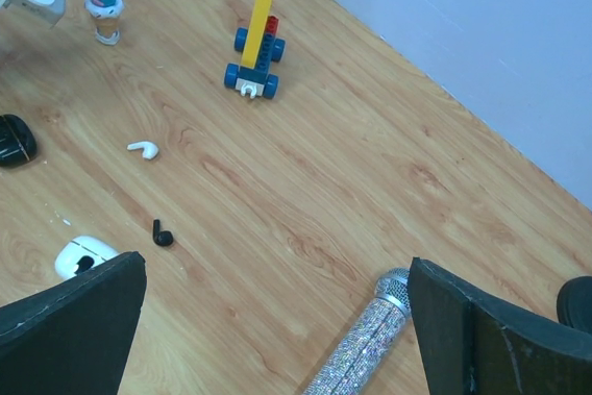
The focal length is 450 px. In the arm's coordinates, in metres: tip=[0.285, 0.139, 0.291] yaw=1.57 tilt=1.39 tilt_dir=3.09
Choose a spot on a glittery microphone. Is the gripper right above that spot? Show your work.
Glittery microphone: at (345, 372)
Going straight down, the gripper lands at: (201, 385)
Error right in the image ≈ 0.118 m
Error up in the image ≈ 0.010 m
Image right, in the arm's axes = (cos(yaw), sin(yaw)) = (cos(1.57), sin(1.57)) = (0.001, 1.000)
Image up, in the arm's axes = (-sin(yaw), cos(yaw)) = (-1.000, 0.001)
Move = error right × image right + error up × image up = 0.118 × (0.001, 1.000) + 0.010 × (-1.000, 0.001) = (-0.010, 0.118) m
Goal = tip + move = (0.285, 0.139) + (-0.010, 0.118) = (0.275, 0.257) m
Length of the move = √((-0.010)² + 0.118²) = 0.118 m
Lined up (within 0.02 m)? 0.118 ≥ 0.02, so no
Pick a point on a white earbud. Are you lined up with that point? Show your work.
White earbud: at (147, 149)
Going straight down, the gripper lands at: (201, 385)
Error right in the image ≈ -0.079 m
Error up in the image ≈ 0.226 m
Image right, in the arm's axes = (cos(yaw), sin(yaw)) = (cos(1.57), sin(1.57)) = (0.001, 1.000)
Image up, in the arm's axes = (-sin(yaw), cos(yaw)) = (-1.000, 0.001)
Move = error right × image right + error up × image up = -0.079 × (0.001, 1.000) + 0.226 × (-1.000, 0.001) = (-0.226, -0.079) m
Goal = tip + move = (0.285, 0.139) + (-0.226, -0.079) = (0.059, 0.060) m
Length of the move = √((-0.226)² + (-0.079)²) = 0.239 m
Lined up (within 0.02 m)? 0.239 ≥ 0.02, so no
